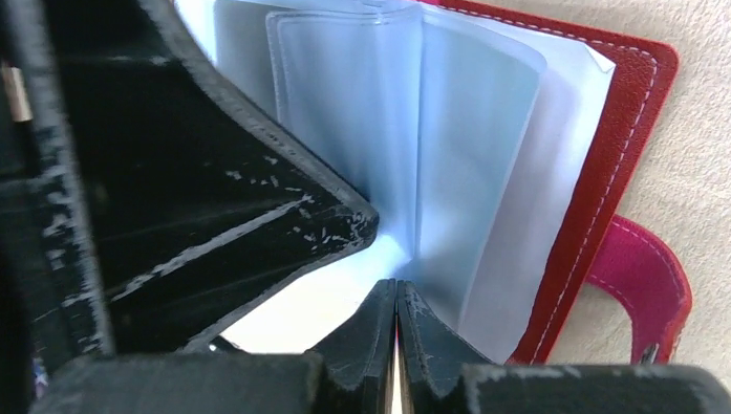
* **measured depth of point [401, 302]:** 0.117 m
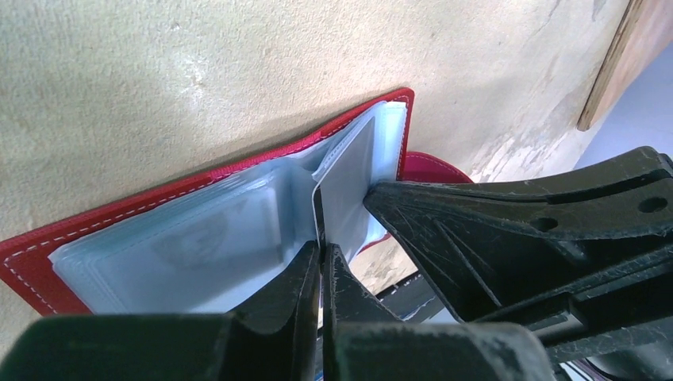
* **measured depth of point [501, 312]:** 0.150 m
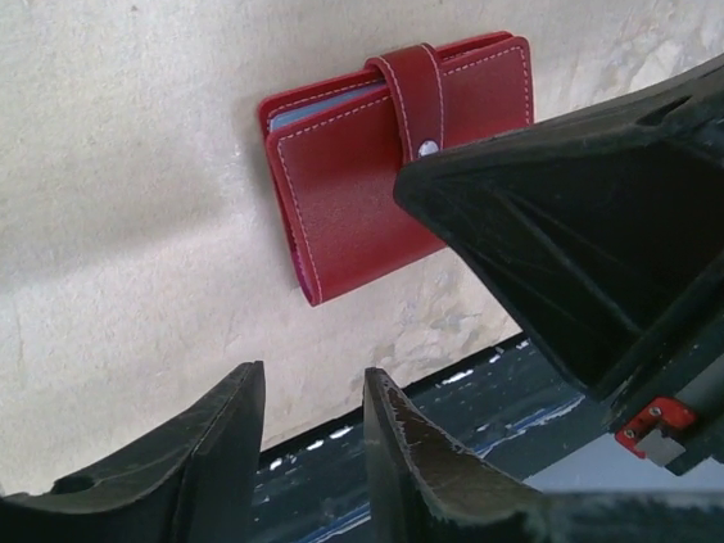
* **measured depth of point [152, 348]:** 0.202 m
